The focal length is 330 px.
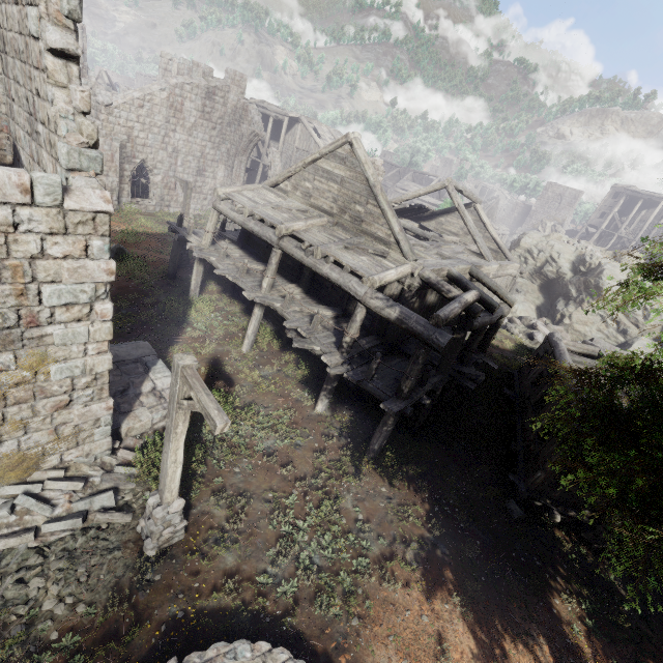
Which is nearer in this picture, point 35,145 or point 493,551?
point 35,145

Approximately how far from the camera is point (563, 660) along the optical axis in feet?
23.8

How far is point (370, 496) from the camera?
31.4ft

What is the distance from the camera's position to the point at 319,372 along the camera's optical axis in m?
13.8

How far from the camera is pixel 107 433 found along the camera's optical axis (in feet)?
25.9

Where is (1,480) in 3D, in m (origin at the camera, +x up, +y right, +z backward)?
(-3.00, -6.67, -6.70)

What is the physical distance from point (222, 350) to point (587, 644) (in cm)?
1372

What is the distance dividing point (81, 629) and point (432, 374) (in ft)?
33.5

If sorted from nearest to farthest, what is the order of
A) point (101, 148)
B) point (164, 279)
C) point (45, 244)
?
1. point (45, 244)
2. point (164, 279)
3. point (101, 148)

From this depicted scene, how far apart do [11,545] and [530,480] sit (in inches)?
519

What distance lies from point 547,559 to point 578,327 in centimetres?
2066

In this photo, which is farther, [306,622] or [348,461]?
[348,461]

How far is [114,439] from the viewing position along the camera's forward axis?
871cm

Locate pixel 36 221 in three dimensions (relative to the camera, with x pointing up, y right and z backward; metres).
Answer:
(1.65, -4.42, -4.97)

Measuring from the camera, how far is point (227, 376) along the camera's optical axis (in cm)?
1241

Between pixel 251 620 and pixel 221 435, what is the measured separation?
4643mm

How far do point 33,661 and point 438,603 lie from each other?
25.1 ft

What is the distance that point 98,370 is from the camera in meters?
6.87

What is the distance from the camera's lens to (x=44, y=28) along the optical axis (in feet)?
16.8

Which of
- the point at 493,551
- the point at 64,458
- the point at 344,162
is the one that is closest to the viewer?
the point at 64,458

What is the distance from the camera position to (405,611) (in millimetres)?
7281

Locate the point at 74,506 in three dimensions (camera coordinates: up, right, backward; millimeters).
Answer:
(-3762, -5548, -7145)

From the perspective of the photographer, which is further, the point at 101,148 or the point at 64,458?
the point at 101,148
